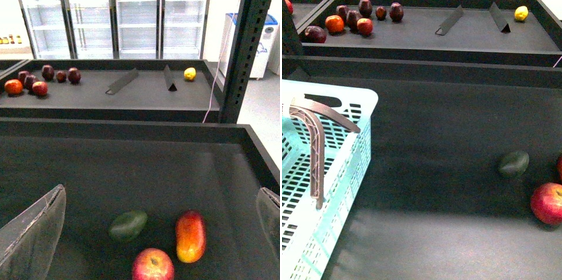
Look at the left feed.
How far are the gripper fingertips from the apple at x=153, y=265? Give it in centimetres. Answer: 37.0 centimetres
